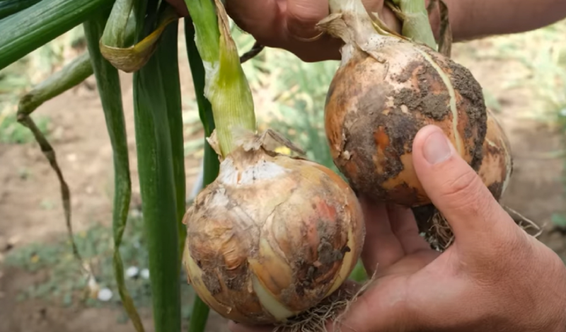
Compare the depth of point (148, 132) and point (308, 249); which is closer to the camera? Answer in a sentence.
Of point (148, 132) and point (308, 249), the camera is closer to point (308, 249).
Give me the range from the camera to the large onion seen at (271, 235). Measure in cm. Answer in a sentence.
In this image, the depth of the large onion seen at (271, 235) is roughly 46.3 centimeters.
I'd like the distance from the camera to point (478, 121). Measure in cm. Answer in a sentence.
The depth of point (478, 121) is 51.0 centimeters.
